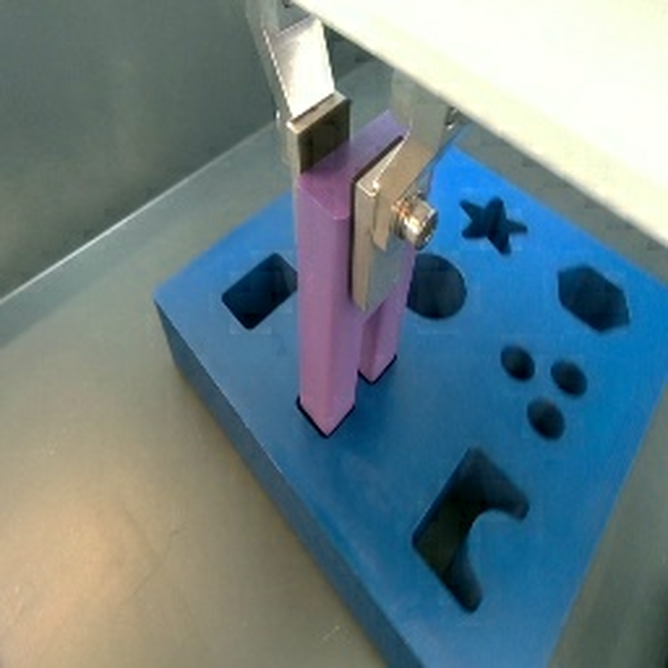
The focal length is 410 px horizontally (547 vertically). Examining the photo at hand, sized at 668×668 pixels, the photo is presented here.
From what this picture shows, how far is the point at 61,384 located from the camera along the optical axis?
260 mm

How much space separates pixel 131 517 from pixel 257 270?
12.6 centimetres

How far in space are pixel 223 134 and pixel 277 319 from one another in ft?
0.719

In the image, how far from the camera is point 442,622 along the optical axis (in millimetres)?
155

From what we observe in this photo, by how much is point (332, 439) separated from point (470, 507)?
0.272 feet

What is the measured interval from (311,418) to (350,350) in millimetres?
37

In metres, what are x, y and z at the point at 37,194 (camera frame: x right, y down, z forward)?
(-0.209, -0.076, 0.293)

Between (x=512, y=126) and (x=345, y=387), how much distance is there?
128mm

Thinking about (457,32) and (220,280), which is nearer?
(457,32)

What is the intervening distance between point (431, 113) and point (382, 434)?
0.120 meters

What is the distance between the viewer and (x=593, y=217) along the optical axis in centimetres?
35.6

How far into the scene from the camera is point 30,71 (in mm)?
270

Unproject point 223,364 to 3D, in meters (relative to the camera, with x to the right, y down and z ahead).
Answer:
(-0.053, 0.012, 0.211)

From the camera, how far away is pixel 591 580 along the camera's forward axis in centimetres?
21.0

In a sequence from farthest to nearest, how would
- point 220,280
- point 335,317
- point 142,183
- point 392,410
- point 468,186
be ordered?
point 142,183
point 468,186
point 220,280
point 392,410
point 335,317

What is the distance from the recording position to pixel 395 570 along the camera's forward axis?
164 millimetres

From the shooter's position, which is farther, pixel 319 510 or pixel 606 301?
pixel 606 301

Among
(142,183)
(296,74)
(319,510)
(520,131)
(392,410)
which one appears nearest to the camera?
(520,131)

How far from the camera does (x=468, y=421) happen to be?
0.648ft

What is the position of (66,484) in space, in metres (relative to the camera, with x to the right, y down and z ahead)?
(-0.147, 0.064, 0.229)

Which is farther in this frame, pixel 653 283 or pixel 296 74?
pixel 653 283

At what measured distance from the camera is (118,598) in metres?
0.201

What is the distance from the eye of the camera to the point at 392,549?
0.550ft
